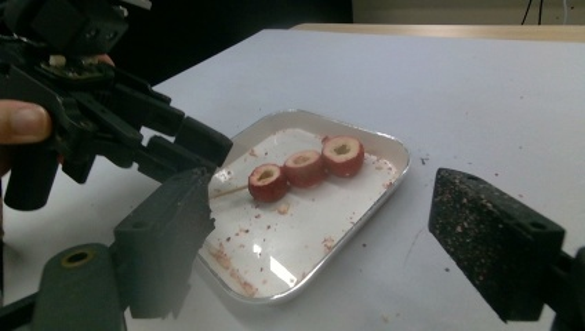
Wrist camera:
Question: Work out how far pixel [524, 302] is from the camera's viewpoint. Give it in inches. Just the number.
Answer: 2.5

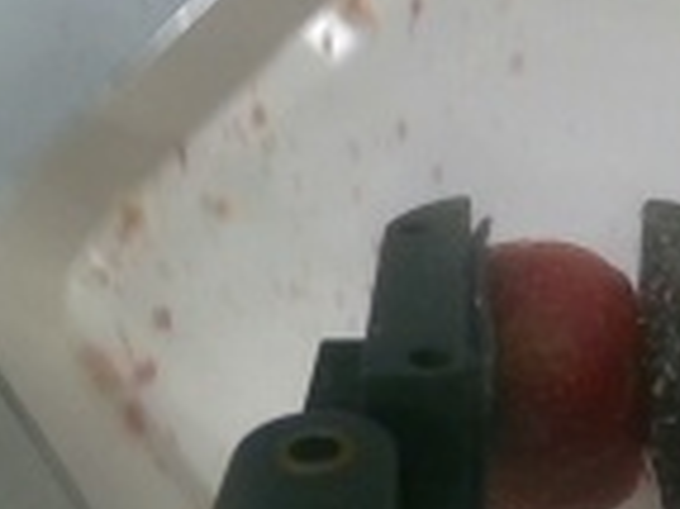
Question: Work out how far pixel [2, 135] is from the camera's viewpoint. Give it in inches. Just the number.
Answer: 9.7

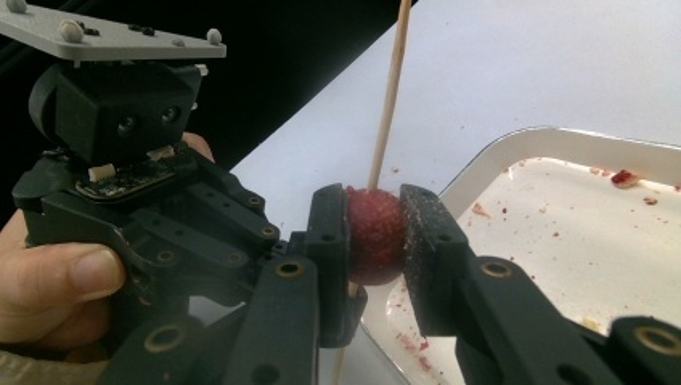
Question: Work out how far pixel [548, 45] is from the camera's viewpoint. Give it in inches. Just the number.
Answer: 10.7

